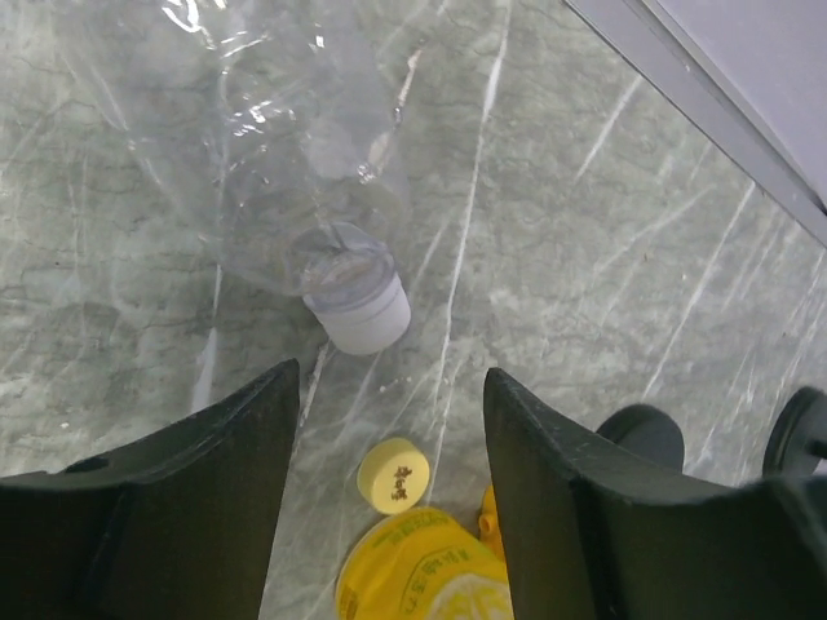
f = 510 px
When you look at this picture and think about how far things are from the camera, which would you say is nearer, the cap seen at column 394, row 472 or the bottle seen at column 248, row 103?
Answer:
The bottle.
